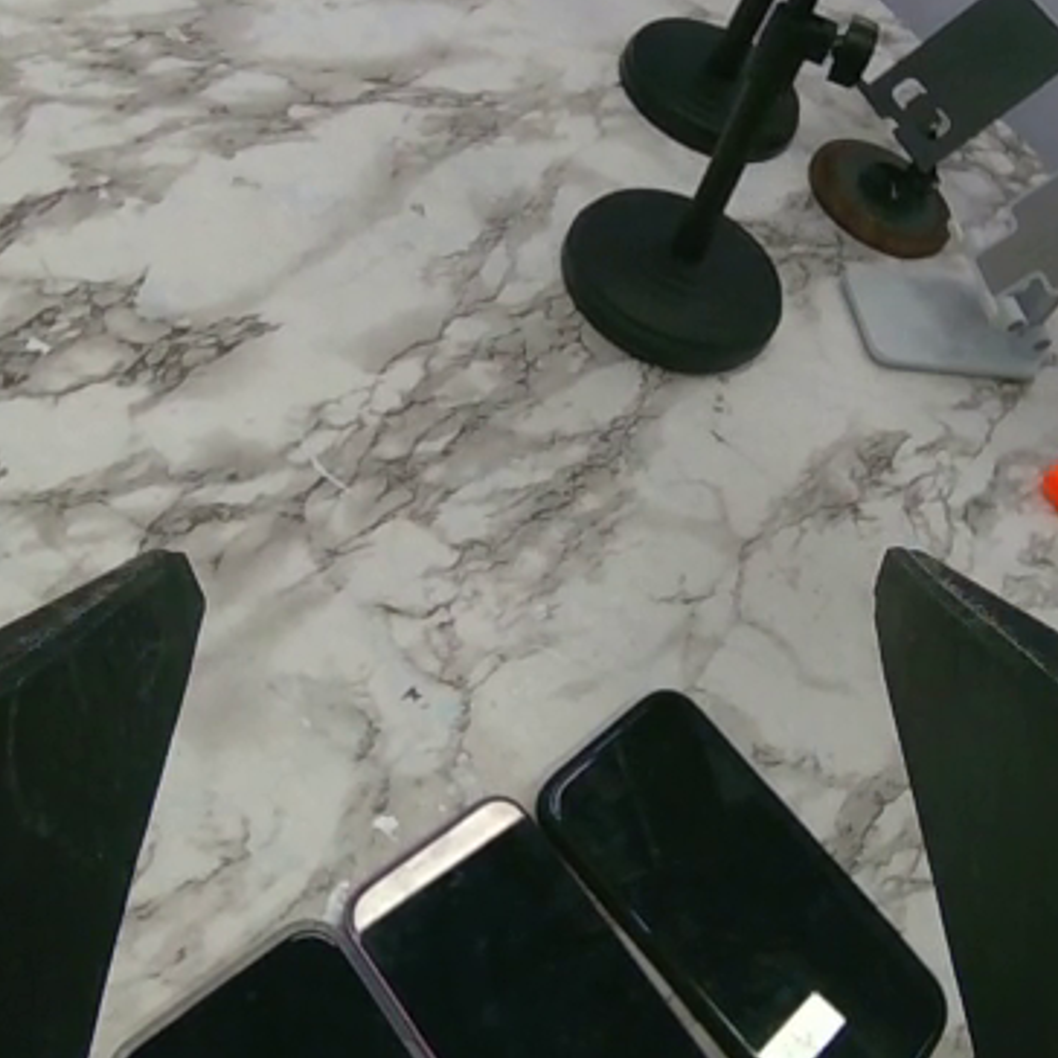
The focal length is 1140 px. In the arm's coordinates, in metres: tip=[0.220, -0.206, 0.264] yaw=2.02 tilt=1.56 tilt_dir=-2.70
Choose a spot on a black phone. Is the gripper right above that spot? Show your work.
Black phone: at (292, 1036)
Going straight down, the gripper lands at: (281, 1002)
Offset right in the picture ≈ 0.004 m
Offset up in the picture ≈ -0.008 m
Picture right, in the arm's axes = (cos(yaw), sin(yaw)) = (cos(2.02), sin(2.02)) = (-0.434, 0.901)
Picture up, in the arm's axes = (-sin(yaw), cos(yaw)) = (-0.901, -0.434)
Move = offset right * picture right + offset up * picture up = 0.004 * (-0.434, 0.901) + (-0.008) * (-0.901, -0.434) = (0.005, 0.007) m
Target = tip + move = (0.220, -0.206) + (0.005, 0.007) = (0.225, -0.199) m
Length of the move = sqrt(0.005^2 + 0.007^2) = 0.009 m
Lined up (within 0.02 m)? 0.009 < 0.02, so yes
